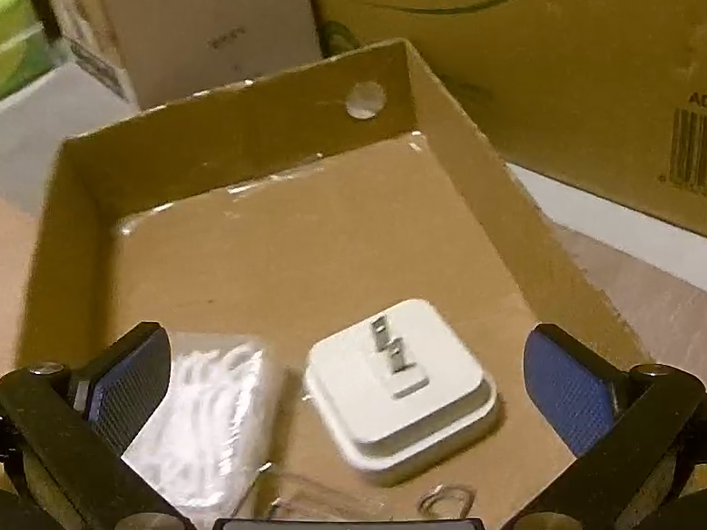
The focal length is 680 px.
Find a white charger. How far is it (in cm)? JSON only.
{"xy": [402, 397], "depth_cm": 24.0}
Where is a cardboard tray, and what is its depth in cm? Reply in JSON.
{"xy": [291, 204], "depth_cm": 39.2}
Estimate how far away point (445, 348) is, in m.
0.254
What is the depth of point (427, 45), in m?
0.384
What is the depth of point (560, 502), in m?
0.061
